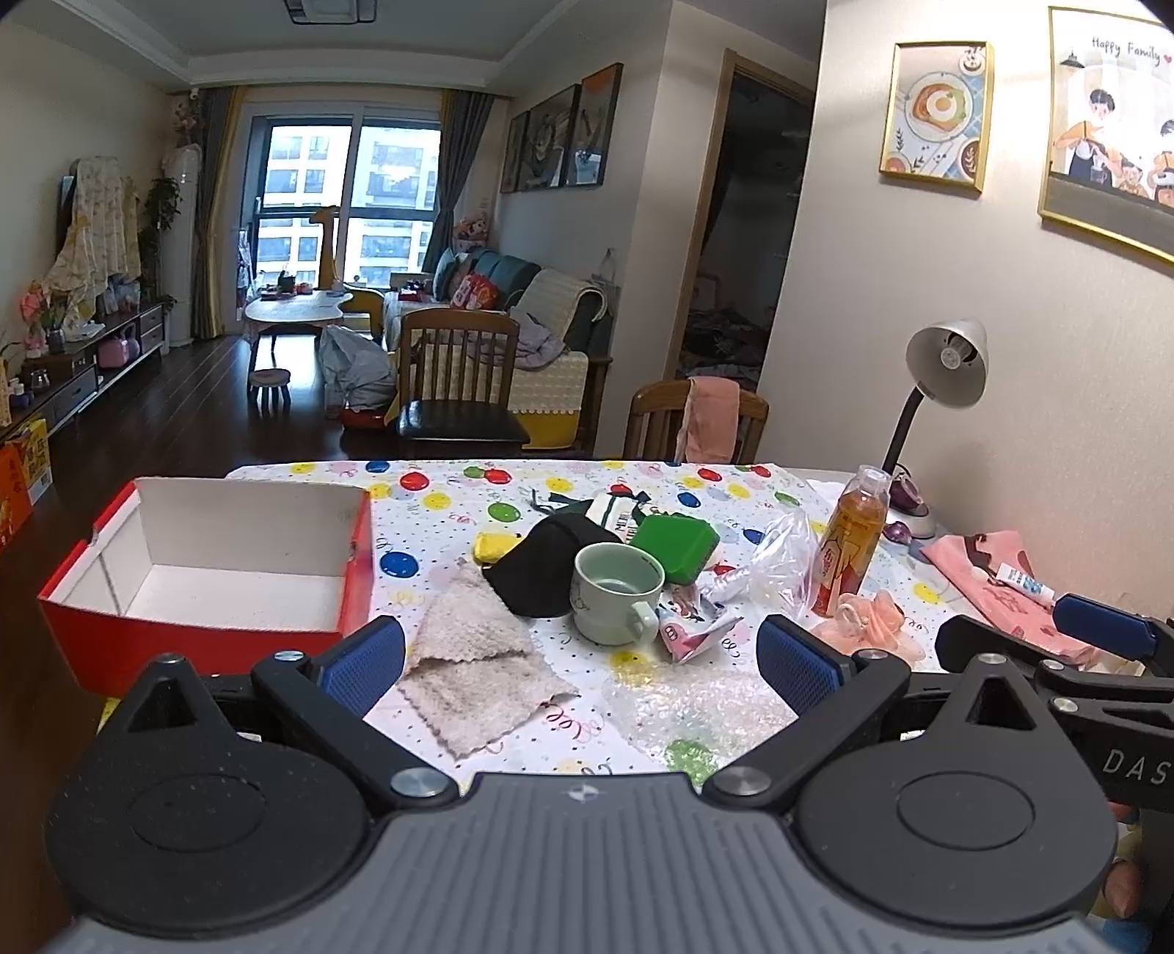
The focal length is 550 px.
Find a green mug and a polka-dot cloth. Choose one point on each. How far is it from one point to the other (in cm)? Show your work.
Green mug: at (613, 610), depth ≈ 48.4 cm
Polka-dot cloth: at (430, 508), depth ≈ 69.4 cm
Offset in the image plane ≈ 24.0 cm
Depth offset = 69.4 - 48.4 = 21.0 cm
Total distance = sqrt(offset in the image plane^2 + depth offset^2) = sqrt(24.0^2 + 21.0^2) = 31.9 cm
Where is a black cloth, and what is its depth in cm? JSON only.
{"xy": [532, 577], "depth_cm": 52.6}
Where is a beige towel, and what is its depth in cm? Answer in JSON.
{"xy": [478, 677], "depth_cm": 44.4}
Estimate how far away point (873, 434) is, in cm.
113.4
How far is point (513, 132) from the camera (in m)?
3.679
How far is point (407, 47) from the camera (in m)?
3.003
